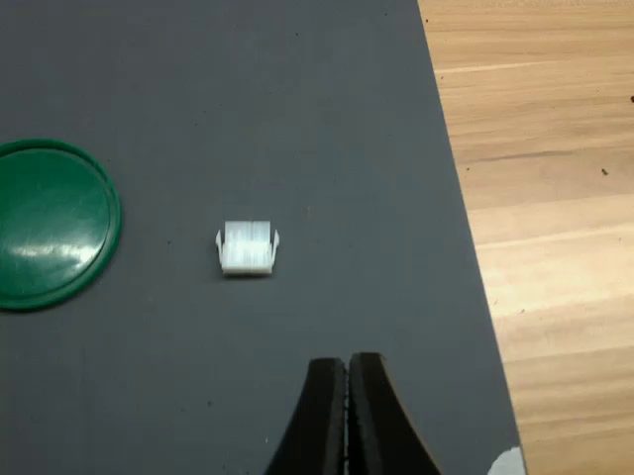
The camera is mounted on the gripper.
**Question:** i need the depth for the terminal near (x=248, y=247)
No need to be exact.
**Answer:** Roughly 0.30 m from the viewpoint.

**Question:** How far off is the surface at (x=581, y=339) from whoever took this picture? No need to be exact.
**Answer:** 0.30 m from the camera.

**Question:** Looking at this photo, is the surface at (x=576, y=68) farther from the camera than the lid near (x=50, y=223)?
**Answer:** Yes

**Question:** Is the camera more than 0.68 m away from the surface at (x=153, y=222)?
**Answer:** No

